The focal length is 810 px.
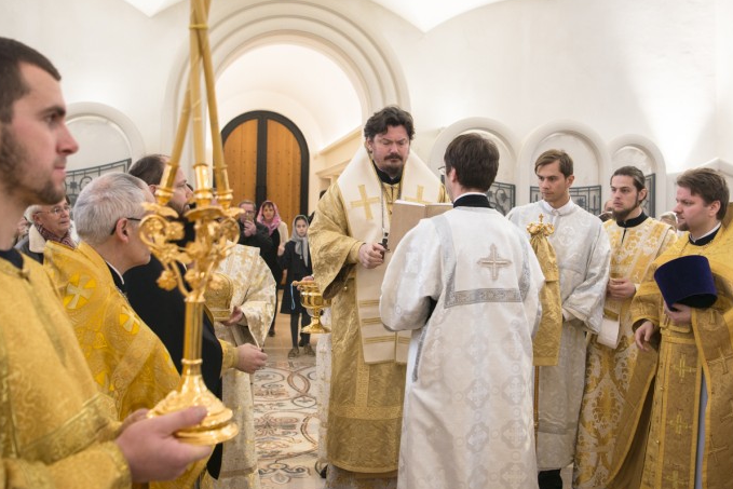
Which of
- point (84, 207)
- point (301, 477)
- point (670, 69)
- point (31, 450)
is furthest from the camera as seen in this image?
point (670, 69)

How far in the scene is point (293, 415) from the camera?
7.00 metres

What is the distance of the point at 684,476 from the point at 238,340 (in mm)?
2265

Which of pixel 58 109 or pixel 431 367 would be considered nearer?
pixel 58 109

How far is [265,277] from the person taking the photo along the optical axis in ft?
14.8

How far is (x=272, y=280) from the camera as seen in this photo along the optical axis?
463 centimetres

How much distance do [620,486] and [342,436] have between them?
147cm

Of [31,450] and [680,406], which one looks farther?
[680,406]

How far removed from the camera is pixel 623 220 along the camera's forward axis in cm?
493

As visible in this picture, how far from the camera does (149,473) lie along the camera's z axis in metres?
1.62

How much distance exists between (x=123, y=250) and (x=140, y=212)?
14 centimetres

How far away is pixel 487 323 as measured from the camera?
3295 mm

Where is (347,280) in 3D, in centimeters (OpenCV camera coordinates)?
(-10, 19, 431)

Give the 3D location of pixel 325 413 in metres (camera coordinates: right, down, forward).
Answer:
(-0.25, 1.03, 5.05)

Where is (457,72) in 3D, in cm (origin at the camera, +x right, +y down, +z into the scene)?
(115, -218, 1017)

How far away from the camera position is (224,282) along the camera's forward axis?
12.6 feet

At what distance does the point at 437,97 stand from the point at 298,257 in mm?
2730

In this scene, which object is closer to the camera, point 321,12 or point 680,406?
point 680,406

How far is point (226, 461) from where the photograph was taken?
169 inches

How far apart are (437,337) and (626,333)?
6.57 ft

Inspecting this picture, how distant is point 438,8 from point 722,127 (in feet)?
15.2

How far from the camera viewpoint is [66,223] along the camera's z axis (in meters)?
3.98

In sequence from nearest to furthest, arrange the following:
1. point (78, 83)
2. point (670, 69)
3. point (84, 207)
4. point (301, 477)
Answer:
point (84, 207) < point (301, 477) < point (78, 83) < point (670, 69)
